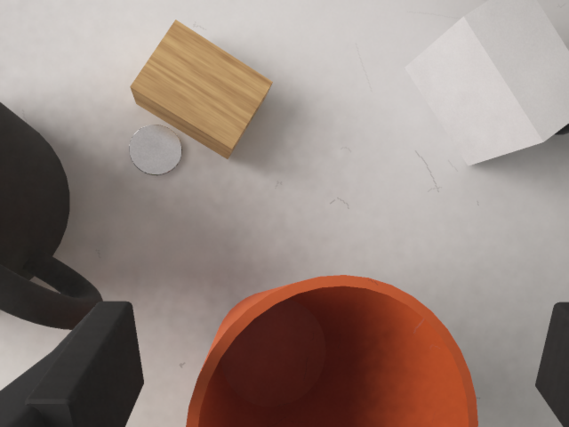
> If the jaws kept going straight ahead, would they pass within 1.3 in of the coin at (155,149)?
no
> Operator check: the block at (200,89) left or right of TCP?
left
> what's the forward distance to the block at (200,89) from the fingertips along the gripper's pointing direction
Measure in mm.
approx. 119 mm
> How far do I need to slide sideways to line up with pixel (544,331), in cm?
12.8 cm right
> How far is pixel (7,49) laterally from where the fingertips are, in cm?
14.1 cm left
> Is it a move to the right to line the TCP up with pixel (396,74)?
yes
